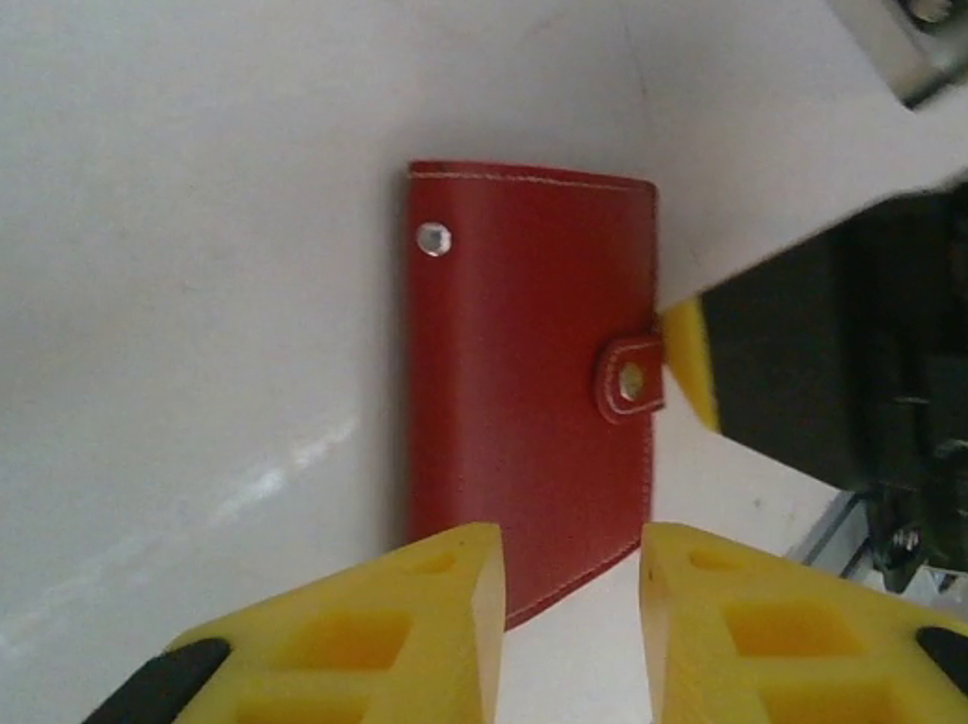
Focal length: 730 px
How long is the red folding wallet from one end to the other (millimetres)? Leave out the unit. 107
What distance separates the red folding wallet from the camera (millimetres)? Leave out the unit. 166
